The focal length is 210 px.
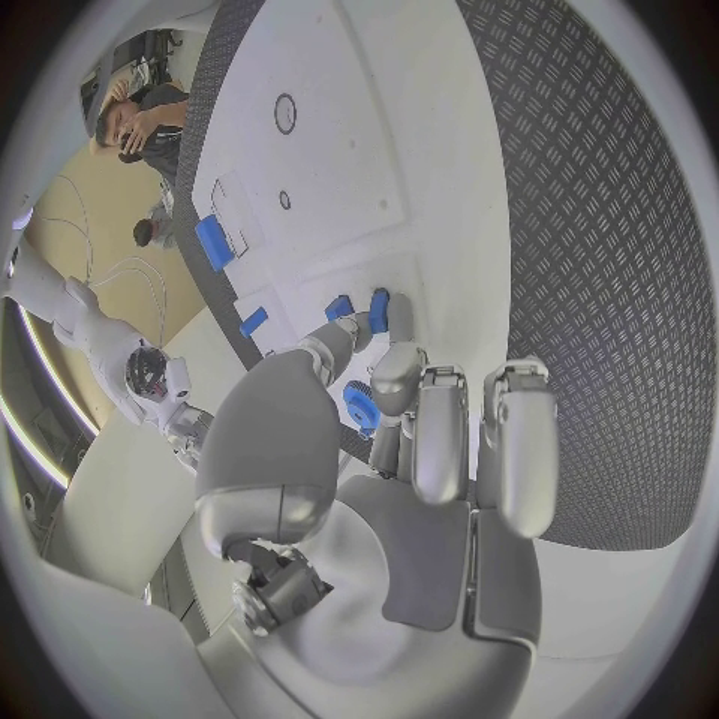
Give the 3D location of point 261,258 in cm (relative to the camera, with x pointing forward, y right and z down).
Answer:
(20.1, -11.4, -9.2)

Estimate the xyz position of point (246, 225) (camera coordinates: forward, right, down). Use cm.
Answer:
(16.4, -11.5, -10.7)

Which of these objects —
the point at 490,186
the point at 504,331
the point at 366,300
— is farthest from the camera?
the point at 366,300

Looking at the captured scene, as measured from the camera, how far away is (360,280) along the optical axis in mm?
137

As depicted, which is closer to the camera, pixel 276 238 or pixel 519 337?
pixel 519 337

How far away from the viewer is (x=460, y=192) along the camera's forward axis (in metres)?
0.077

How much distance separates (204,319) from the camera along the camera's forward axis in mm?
1706

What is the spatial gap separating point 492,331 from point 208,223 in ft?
1.049

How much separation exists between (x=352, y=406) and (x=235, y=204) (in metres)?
0.209

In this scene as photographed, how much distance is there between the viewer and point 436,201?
0.281 ft

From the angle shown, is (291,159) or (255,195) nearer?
(291,159)

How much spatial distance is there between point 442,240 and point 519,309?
5.6 cm

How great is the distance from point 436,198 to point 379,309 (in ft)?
0.197

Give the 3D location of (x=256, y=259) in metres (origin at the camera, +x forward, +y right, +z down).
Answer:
(0.209, -0.124, -0.095)

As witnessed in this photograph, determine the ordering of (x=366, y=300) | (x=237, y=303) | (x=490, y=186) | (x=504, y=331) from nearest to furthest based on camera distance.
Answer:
(x=490, y=186), (x=504, y=331), (x=366, y=300), (x=237, y=303)

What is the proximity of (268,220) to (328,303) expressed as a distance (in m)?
0.087

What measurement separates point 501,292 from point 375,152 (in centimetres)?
8.9

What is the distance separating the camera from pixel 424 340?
13.7cm

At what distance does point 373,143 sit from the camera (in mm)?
82

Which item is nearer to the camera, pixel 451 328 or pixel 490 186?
pixel 490 186

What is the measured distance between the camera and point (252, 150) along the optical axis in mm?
121

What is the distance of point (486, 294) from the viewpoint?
0.098 m

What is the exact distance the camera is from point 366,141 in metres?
0.083
